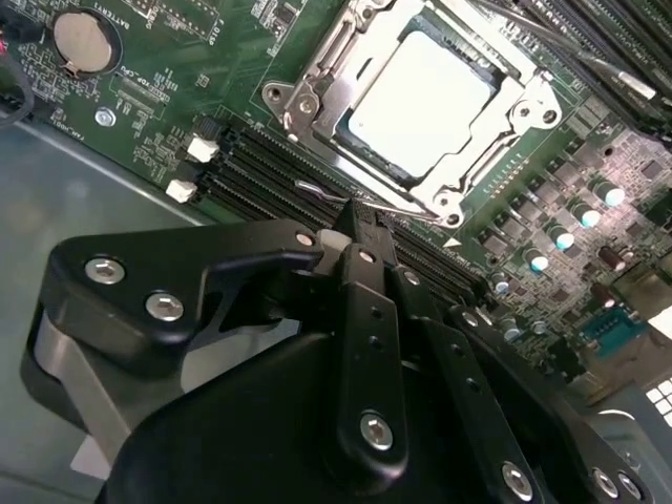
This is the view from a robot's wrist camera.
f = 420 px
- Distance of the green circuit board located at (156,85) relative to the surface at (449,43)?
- 11.2cm
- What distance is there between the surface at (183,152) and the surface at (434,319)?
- 12.6cm
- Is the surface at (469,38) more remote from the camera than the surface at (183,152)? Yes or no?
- no
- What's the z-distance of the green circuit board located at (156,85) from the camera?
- 16.1cm
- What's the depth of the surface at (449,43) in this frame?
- 14.9cm
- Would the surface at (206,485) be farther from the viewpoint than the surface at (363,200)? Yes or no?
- no
